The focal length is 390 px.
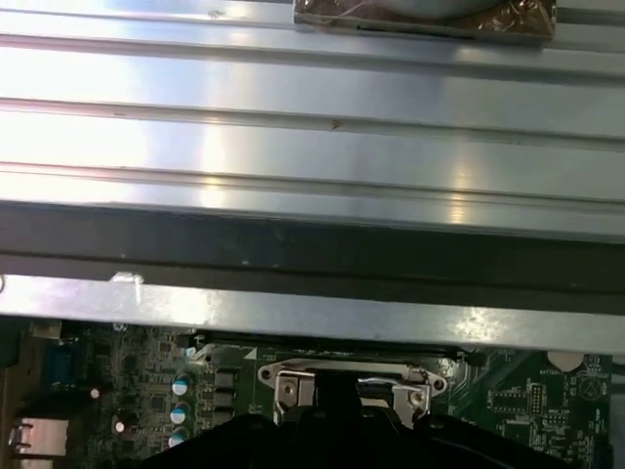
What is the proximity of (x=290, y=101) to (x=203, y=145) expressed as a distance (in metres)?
0.06

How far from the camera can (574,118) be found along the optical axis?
242 mm

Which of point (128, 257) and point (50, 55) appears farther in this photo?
point (50, 55)

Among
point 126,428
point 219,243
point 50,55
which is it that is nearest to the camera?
point 219,243

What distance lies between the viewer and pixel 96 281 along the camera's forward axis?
0.208 feet

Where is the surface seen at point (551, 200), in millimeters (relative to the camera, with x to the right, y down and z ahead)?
(151, -24, 240)

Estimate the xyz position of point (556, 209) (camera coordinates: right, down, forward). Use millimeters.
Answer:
(153, -18, 239)

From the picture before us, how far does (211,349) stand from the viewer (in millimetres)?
211

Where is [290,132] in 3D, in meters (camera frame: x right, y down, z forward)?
(-0.012, -0.066, 0.241)

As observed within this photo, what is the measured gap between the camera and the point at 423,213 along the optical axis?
0.24 meters

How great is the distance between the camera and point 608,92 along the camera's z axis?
243 mm

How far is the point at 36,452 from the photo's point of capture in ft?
0.59

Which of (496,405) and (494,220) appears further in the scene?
(494,220)

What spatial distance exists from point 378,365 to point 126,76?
228mm

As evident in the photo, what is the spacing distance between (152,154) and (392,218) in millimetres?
152

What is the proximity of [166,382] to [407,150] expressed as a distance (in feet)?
0.64

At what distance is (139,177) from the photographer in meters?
0.23

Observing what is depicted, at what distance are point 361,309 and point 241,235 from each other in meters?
0.02

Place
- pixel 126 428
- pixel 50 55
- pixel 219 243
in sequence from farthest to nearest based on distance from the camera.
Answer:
pixel 50 55 > pixel 126 428 > pixel 219 243

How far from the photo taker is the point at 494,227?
0.24m

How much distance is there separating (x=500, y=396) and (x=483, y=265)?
0.19 metres

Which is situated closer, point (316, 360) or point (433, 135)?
point (316, 360)

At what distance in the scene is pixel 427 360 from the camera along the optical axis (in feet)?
0.69
